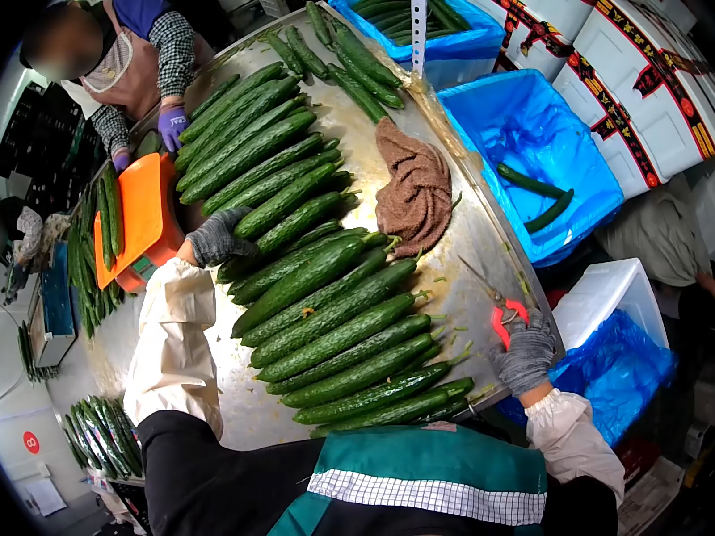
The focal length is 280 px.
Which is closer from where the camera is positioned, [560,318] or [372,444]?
[372,444]

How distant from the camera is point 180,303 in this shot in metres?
0.300

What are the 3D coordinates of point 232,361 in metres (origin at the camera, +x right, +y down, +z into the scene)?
(-0.252, 0.186, 0.485)

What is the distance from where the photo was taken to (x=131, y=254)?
418 mm

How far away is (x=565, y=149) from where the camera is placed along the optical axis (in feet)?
1.710

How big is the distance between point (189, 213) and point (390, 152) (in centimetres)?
43.6

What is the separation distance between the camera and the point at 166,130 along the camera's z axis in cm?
46.2

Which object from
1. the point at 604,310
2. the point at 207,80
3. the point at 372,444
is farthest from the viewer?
the point at 207,80

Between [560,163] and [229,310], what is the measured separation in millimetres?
882

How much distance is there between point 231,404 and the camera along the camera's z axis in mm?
477

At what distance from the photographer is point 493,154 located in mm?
621

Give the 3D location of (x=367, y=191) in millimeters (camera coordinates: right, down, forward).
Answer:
(17, -132, 461)

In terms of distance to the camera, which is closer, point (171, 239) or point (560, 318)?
point (171, 239)

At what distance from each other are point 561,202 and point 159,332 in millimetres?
925

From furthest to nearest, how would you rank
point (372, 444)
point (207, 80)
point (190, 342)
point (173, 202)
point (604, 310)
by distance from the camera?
1. point (207, 80)
2. point (173, 202)
3. point (604, 310)
4. point (190, 342)
5. point (372, 444)

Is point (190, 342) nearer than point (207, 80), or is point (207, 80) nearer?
point (190, 342)

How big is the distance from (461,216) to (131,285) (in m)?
0.720

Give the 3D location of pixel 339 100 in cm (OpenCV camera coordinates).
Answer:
(-4.1, -34.3, 48.7)

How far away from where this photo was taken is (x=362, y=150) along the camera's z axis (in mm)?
470

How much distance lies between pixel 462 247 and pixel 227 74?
74.8 centimetres

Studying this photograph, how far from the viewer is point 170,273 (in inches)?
11.77

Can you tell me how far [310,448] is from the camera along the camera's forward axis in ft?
0.830

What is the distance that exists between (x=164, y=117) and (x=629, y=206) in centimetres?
171.9
